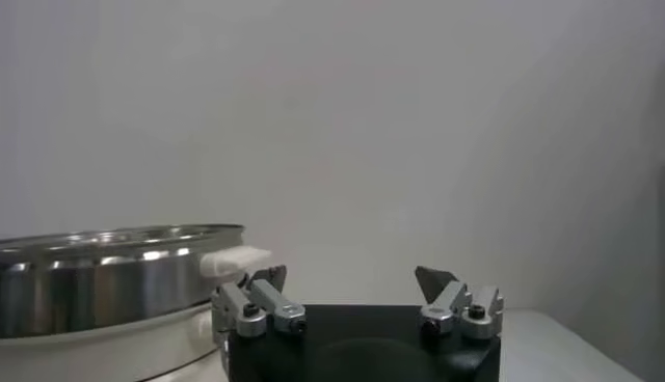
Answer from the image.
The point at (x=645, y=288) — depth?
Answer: about 63.7 centimetres
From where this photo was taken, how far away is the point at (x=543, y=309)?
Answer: about 65.4 centimetres
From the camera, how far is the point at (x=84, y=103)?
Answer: about 65.0 centimetres
